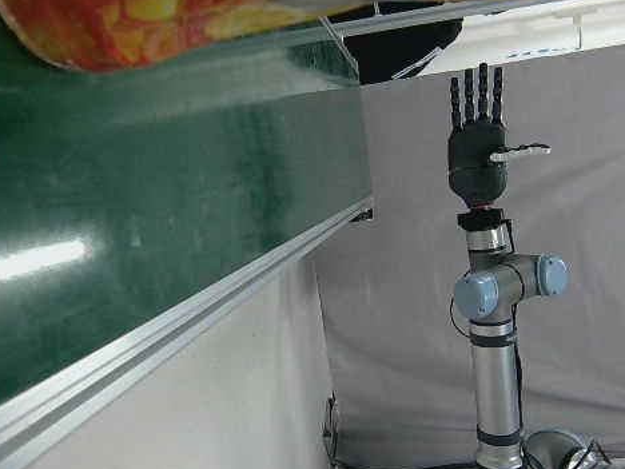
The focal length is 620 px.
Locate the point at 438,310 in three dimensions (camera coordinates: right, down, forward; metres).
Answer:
(0.318, 0.191, 1.550)

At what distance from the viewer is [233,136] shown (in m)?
0.36

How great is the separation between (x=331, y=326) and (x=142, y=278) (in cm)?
140.2

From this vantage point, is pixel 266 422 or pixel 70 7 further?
pixel 266 422

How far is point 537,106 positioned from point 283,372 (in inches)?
33.97

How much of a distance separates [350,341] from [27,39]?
1.49m

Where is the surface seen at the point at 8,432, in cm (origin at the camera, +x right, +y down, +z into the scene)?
(-7.5, 4.9, 15.6)

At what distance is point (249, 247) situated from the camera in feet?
1.22

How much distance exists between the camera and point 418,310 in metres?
1.56

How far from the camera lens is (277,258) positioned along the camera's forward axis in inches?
17.39

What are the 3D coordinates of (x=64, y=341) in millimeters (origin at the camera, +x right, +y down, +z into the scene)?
(-72, 31, 181)

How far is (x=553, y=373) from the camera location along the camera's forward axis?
4.964 feet

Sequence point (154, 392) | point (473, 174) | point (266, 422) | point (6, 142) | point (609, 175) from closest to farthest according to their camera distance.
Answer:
point (6, 142) < point (154, 392) < point (266, 422) < point (473, 174) < point (609, 175)

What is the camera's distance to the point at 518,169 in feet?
4.84

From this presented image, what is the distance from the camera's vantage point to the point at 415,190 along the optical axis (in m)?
1.52

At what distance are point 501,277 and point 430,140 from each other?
1.754 ft

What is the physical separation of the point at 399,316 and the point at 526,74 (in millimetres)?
668

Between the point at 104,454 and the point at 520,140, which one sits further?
the point at 520,140

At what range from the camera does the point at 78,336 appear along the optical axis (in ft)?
0.61

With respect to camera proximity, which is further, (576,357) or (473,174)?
(576,357)

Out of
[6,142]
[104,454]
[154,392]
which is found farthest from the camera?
[154,392]

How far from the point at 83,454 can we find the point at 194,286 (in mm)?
327

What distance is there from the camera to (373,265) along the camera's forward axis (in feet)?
5.14
